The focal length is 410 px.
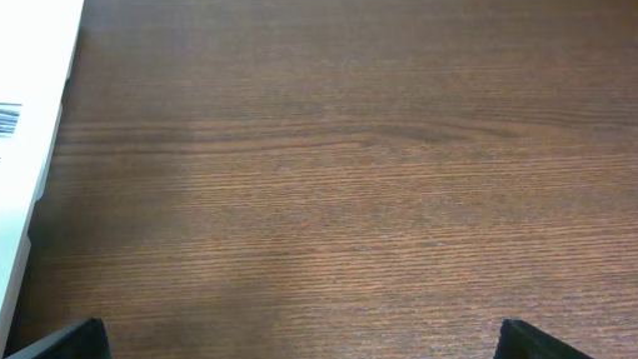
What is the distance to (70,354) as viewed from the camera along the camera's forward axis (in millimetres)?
77

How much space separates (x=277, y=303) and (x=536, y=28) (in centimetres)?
31.8

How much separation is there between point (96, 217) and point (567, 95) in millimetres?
327

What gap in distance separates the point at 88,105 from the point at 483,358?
28.1 centimetres

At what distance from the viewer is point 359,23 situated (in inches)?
13.49

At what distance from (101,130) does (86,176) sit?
0.122 feet

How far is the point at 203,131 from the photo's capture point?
261 millimetres

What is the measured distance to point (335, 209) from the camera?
9.18 inches

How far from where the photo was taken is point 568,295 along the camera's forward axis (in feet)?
0.697

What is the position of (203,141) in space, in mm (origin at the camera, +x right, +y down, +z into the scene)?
(-74, -24, 256)

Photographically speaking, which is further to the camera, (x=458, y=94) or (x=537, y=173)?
(x=458, y=94)

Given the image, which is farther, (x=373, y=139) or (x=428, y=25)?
(x=428, y=25)

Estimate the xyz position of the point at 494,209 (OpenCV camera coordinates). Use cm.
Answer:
(10.2, 1.8, 24.1)

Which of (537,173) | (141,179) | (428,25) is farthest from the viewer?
(428,25)

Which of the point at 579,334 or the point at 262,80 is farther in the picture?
the point at 262,80

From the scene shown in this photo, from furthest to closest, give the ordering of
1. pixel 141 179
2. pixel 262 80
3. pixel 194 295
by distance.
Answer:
pixel 262 80
pixel 141 179
pixel 194 295

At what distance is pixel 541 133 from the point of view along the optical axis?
0.919ft

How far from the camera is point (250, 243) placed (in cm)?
21.7

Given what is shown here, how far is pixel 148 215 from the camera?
222mm

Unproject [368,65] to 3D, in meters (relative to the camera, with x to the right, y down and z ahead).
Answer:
(0.037, -0.086, 0.310)

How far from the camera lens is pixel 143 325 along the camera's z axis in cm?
18.7

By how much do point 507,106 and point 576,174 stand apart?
64mm

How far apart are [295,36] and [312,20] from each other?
0.086ft
